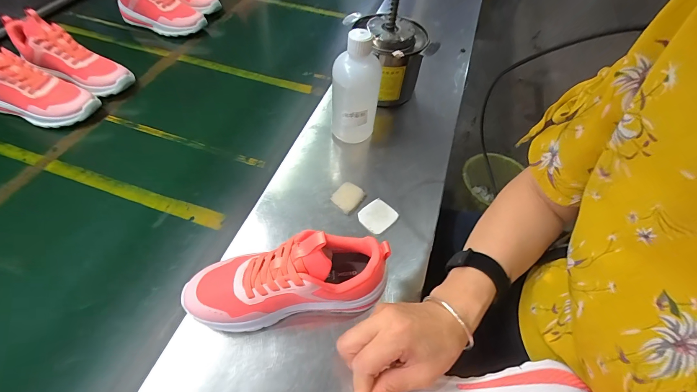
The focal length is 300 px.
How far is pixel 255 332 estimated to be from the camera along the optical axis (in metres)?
0.353

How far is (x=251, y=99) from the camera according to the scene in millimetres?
654

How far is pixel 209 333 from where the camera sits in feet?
1.140

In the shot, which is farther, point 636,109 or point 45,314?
point 45,314

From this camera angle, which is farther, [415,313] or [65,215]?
[65,215]

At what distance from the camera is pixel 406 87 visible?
58.9cm

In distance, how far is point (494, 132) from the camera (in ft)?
6.403

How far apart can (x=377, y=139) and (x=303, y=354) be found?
1.261 feet

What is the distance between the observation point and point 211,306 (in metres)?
0.326

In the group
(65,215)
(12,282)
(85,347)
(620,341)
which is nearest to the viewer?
(620,341)

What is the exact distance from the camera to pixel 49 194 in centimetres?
48.4

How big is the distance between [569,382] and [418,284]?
0.182 m

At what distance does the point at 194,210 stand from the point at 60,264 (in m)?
0.182

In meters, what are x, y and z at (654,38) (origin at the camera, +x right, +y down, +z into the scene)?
(0.210, -0.108, 0.209)

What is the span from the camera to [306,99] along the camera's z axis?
2.107 feet

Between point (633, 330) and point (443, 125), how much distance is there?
0.473 m

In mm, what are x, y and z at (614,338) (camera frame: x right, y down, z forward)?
(180, 96, 206)

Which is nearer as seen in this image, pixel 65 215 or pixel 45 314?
pixel 45 314

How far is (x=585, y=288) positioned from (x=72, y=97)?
80.4 centimetres

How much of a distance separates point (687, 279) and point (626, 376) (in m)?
0.070

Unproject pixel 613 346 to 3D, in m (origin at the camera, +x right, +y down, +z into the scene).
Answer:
(0.178, 0.101, 0.205)

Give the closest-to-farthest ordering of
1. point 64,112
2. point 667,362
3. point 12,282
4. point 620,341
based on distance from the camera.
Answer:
point 667,362
point 620,341
point 12,282
point 64,112

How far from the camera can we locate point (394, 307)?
0.912 ft
